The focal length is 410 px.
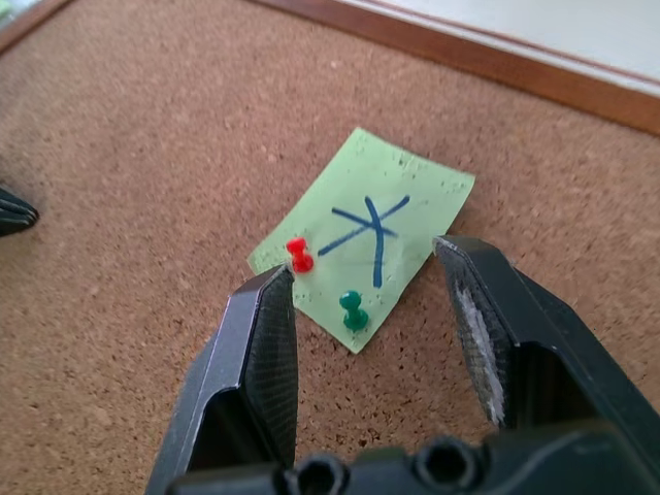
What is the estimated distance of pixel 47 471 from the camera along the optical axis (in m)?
0.13

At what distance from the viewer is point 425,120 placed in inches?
6.85

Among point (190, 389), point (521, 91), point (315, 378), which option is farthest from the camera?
point (521, 91)

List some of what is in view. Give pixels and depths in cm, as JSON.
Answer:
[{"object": "green note", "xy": [382, 226], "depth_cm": 15.2}]

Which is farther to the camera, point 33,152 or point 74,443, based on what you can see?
point 33,152

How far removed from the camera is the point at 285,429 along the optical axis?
7.6 centimetres

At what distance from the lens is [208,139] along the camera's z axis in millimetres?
184

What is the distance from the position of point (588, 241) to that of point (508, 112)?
0.210ft

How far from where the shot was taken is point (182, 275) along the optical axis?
0.504 ft

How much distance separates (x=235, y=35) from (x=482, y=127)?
13.8 centimetres

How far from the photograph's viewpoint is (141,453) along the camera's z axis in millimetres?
126

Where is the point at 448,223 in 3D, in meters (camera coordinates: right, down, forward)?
(0.045, -0.009, 0.149)

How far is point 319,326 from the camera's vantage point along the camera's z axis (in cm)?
13.8

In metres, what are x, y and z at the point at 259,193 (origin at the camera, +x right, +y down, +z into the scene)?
(-0.027, -0.022, 0.167)

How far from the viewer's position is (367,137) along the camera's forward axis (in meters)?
0.17

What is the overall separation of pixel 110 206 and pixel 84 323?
5.1cm

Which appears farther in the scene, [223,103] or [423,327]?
[223,103]

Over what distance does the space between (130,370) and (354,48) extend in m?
0.17
